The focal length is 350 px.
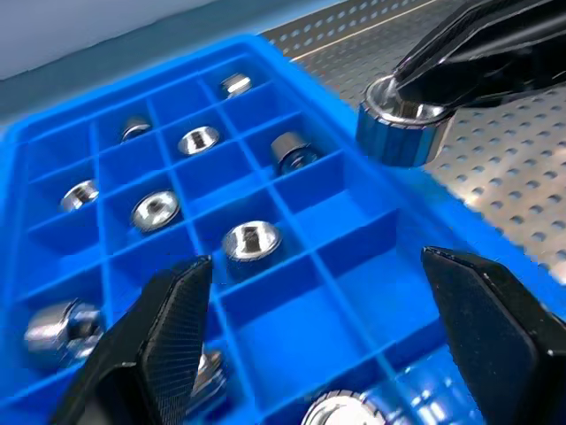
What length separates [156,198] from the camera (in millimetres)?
232

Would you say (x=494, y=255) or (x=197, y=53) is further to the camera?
(x=197, y=53)

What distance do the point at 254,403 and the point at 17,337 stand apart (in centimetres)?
12.7

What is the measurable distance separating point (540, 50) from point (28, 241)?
267 millimetres

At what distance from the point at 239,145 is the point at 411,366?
171 mm

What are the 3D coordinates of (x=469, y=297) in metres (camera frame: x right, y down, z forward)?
(0.042, 0.019, 0.079)

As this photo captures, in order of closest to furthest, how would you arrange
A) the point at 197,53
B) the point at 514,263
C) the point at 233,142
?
the point at 514,263
the point at 233,142
the point at 197,53

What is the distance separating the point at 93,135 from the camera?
0.283 metres

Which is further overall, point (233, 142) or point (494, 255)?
point (233, 142)

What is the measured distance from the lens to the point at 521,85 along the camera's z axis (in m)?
0.095

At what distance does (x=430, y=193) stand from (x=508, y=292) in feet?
0.297

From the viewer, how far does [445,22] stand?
0.351 feet

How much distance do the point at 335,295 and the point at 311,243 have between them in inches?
2.32

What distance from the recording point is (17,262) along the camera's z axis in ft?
0.649

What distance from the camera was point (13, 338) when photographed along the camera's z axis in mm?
167

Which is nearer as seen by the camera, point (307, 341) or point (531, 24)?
point (531, 24)

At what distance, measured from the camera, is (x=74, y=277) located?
191 mm

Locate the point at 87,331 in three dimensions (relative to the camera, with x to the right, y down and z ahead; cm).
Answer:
(-10.5, 6.2, 18.4)

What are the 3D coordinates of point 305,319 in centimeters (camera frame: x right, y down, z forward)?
(1.1, 5.5, 18.4)

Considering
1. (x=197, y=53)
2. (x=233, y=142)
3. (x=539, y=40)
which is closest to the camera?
(x=539, y=40)

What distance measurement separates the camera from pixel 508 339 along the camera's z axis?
66 mm

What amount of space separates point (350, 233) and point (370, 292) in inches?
1.44

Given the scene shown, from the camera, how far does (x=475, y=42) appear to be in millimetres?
96
